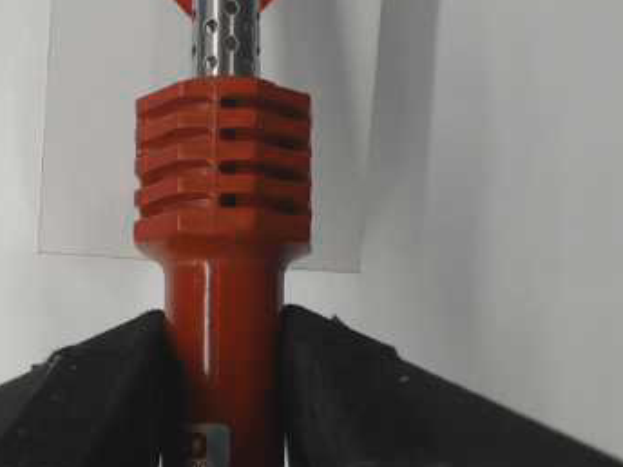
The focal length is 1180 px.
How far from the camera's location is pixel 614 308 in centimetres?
23.6

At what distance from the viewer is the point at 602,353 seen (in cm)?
23.6

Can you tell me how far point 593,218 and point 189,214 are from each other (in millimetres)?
110

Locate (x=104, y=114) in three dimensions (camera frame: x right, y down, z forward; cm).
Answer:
(-3.6, -2.1, 20.3)

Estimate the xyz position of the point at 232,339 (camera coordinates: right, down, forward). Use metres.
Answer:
(-0.010, 0.014, 0.151)

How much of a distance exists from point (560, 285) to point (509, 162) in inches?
1.03

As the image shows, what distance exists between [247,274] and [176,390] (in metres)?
0.02

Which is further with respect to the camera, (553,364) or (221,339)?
(553,364)

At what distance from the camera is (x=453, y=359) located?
9.10 inches

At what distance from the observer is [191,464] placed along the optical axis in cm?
14.8

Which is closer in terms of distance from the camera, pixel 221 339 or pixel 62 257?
pixel 221 339

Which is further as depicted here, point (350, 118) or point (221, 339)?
point (350, 118)

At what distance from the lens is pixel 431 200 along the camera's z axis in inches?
9.04

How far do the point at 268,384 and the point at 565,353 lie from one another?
100 mm

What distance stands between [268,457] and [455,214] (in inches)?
3.66

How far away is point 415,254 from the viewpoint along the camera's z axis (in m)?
0.23

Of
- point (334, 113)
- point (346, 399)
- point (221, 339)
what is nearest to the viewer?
point (346, 399)

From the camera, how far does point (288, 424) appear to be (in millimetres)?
149

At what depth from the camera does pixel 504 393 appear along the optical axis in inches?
9.18

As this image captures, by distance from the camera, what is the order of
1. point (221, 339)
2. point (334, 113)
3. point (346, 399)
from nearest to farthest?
point (346, 399), point (221, 339), point (334, 113)

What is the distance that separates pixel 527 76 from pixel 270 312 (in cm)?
10.0

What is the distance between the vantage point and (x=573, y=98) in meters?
0.23

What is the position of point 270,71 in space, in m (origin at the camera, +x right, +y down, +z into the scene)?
(-0.007, -0.028, 0.206)
